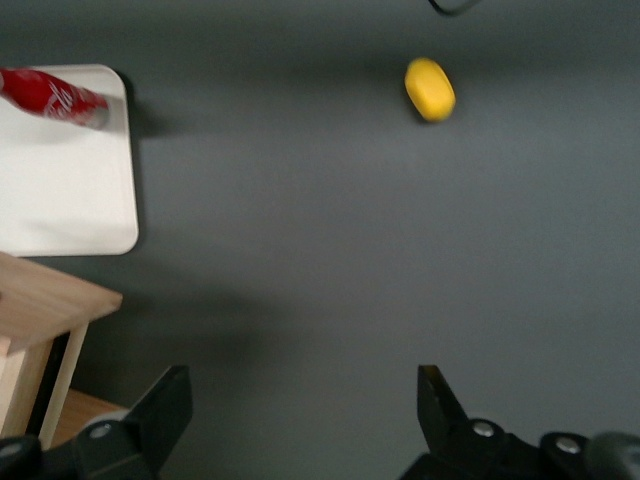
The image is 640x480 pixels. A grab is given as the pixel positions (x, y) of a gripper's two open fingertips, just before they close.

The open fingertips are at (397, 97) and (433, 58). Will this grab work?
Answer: Yes

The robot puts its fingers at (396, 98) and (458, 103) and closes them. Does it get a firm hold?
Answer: Yes

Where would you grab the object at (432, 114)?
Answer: [[398, 102], [454, 81]]

